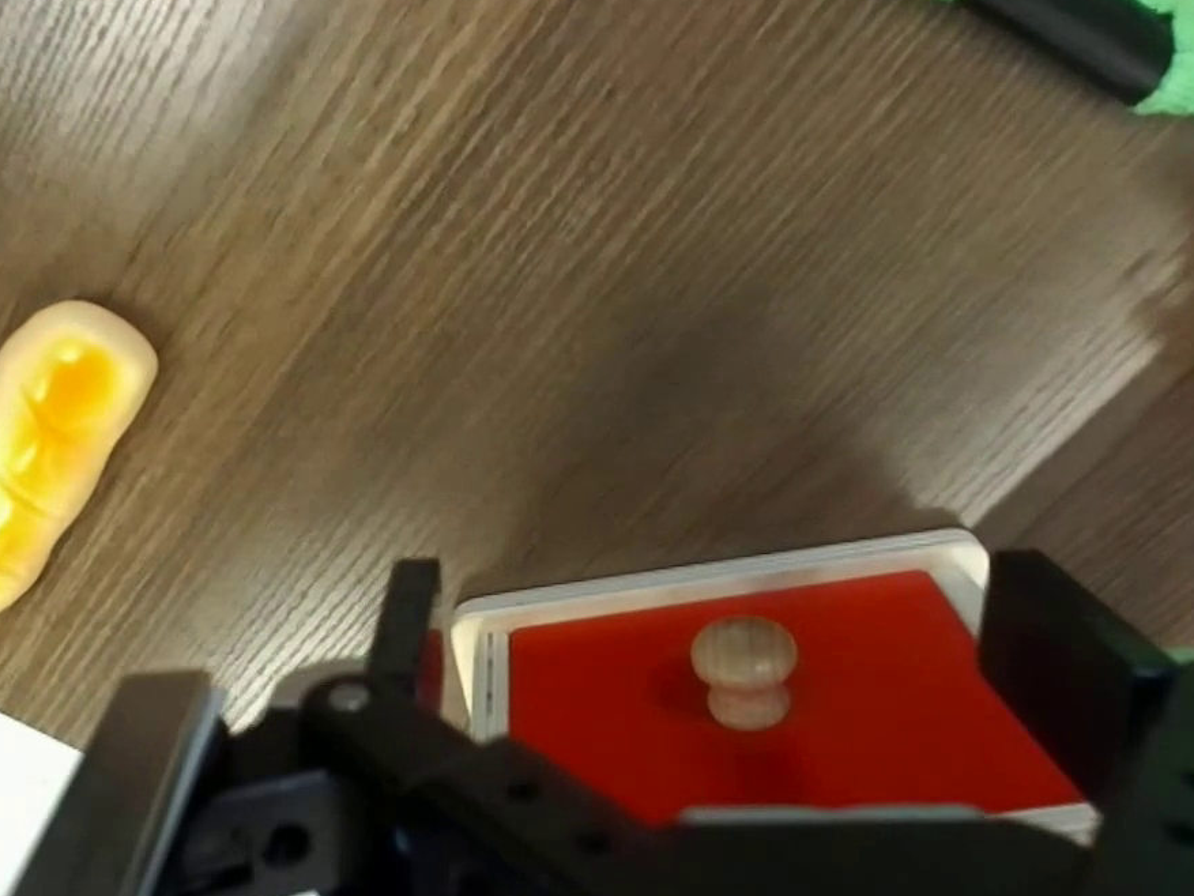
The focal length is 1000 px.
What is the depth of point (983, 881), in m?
0.086
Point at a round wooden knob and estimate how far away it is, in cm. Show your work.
Location: (745, 648)
Edges: (744, 617), (744, 729)
Size in the image = 729 - 617 = 112 px
True size ≈ 2.6 cm
Distance = focal length × true size / size in the image = 1000 × 2.6 / 112 = 23.2 cm
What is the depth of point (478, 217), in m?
0.235
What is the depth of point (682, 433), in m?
0.261
